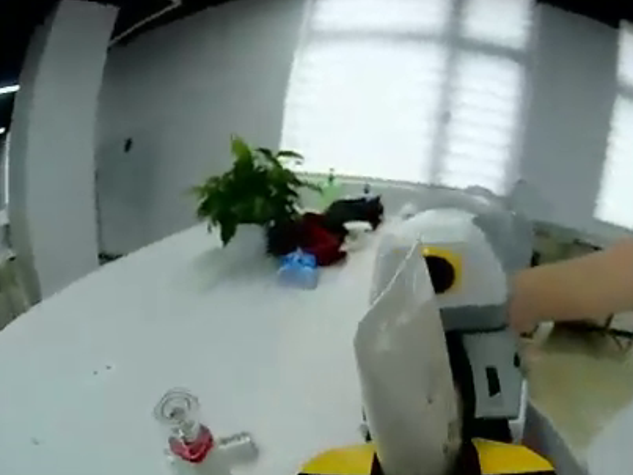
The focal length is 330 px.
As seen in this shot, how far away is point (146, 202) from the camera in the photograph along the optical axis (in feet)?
9.26

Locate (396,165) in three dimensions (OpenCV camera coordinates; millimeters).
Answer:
(520, -495, 2191)

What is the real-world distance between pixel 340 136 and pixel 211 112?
1.10 metres

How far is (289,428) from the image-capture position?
40.5 centimetres

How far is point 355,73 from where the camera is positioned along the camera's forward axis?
214.2 centimetres

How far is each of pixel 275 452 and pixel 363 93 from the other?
2.23 m

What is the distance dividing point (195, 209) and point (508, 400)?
284.5 cm

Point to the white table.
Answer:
(68,386)

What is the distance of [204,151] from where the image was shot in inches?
101.13

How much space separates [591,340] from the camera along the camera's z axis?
65.06 inches

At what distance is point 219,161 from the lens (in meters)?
2.56

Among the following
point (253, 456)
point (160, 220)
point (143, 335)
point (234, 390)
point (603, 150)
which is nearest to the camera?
point (253, 456)

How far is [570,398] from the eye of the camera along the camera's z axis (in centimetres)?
115.6

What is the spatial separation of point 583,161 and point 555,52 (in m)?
0.81

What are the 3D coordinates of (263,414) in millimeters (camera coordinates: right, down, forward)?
(-91, 246, 433)

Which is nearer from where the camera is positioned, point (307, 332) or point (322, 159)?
point (307, 332)

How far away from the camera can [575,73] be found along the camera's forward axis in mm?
1559

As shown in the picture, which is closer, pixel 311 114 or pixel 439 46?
pixel 439 46
